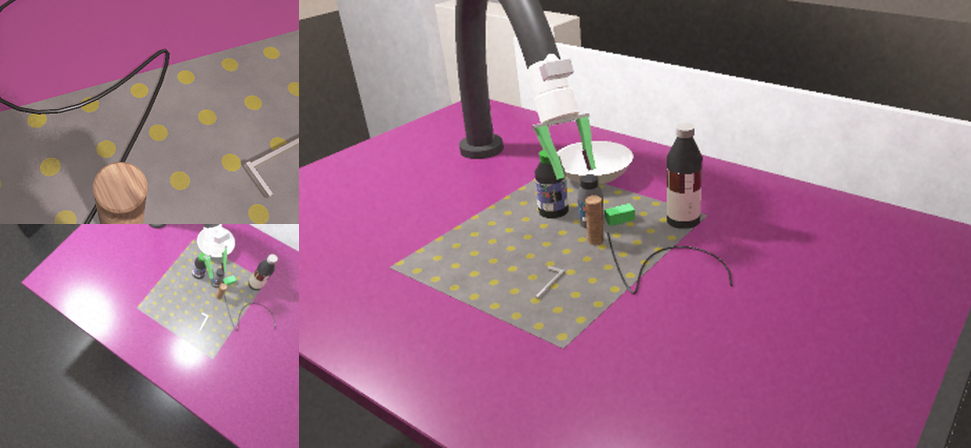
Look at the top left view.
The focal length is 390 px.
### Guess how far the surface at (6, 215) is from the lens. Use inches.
10.1 in

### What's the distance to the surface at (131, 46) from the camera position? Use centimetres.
33.9 cm

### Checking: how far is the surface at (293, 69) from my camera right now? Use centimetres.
33.4 cm

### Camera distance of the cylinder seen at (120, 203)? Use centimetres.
18.3 cm

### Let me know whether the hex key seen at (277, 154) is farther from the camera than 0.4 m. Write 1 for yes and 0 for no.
0

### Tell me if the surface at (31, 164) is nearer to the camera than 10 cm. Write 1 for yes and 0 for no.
0

